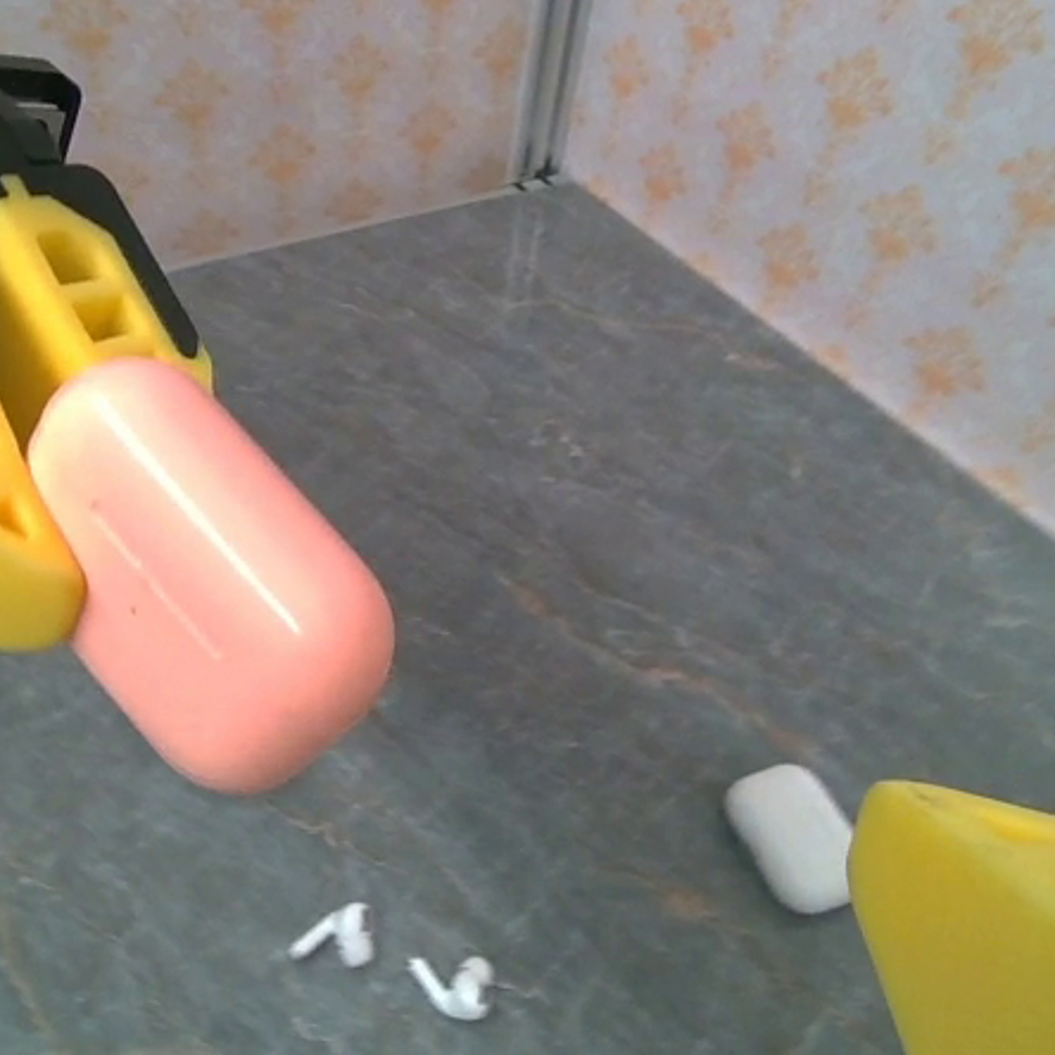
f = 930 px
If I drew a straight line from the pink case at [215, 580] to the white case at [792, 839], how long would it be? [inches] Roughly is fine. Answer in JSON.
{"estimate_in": 14}
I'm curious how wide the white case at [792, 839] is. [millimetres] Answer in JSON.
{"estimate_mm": 43}
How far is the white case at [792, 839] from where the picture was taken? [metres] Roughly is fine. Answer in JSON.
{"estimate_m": 0.38}
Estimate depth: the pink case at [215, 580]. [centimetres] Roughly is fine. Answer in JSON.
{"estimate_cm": 12}
